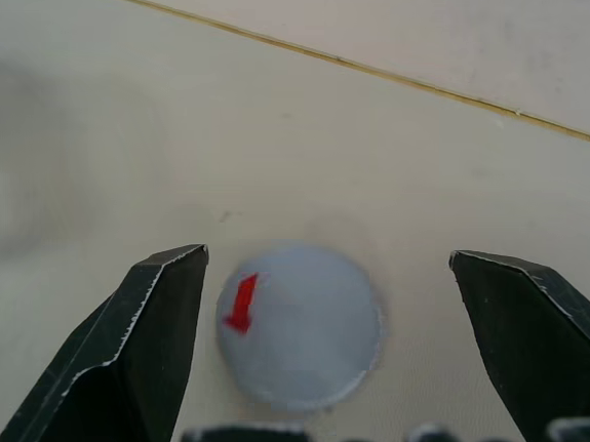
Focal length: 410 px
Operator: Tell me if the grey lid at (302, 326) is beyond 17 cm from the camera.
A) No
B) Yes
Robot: A
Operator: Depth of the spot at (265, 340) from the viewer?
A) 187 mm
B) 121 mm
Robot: B
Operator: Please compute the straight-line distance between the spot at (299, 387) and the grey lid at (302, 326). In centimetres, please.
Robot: 1.8 cm.
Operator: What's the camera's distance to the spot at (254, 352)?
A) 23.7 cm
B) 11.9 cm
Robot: B
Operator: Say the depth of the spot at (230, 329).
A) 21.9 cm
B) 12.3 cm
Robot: B
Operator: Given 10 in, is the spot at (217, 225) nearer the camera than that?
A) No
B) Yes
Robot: B
